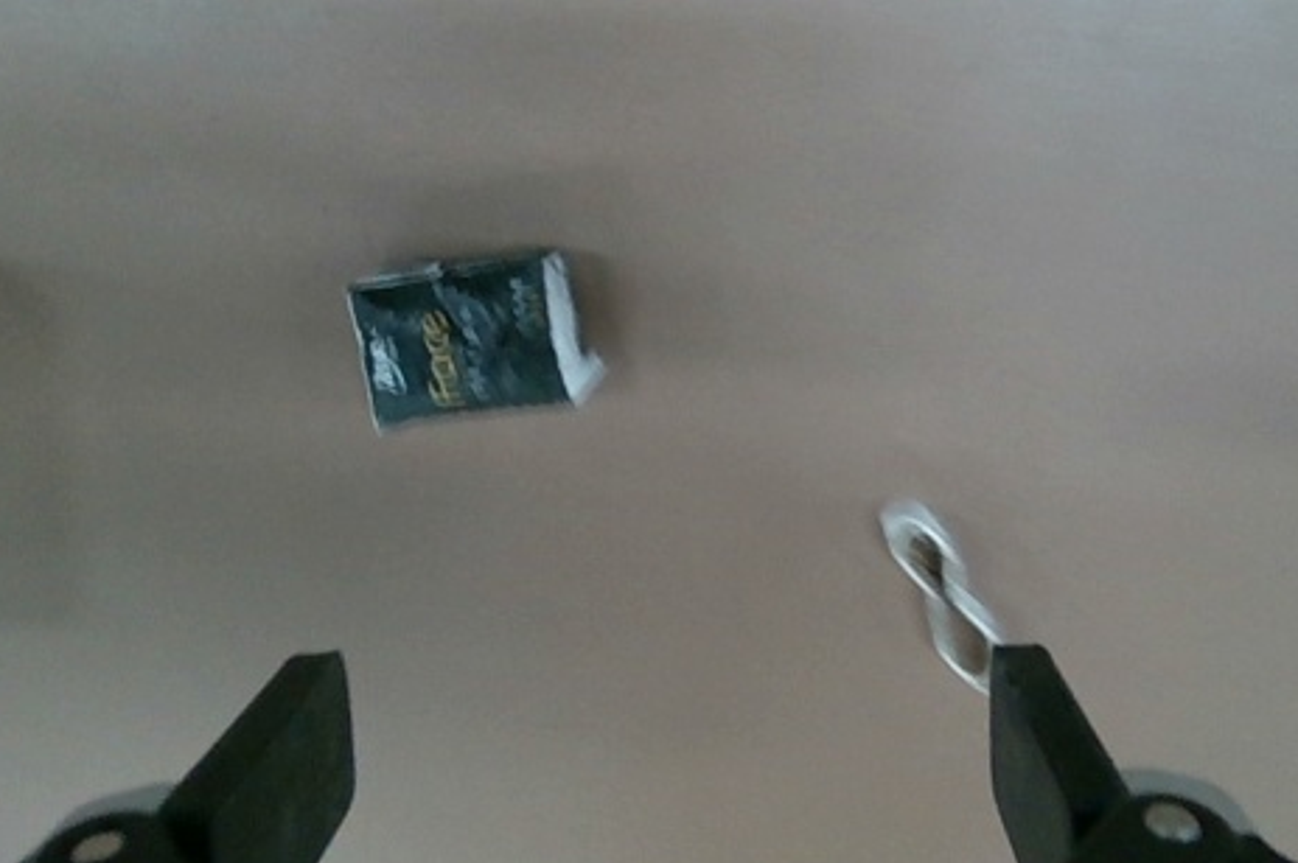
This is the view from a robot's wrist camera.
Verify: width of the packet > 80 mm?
No.
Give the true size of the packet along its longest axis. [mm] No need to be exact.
77 mm.
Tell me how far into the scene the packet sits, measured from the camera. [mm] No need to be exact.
374 mm.
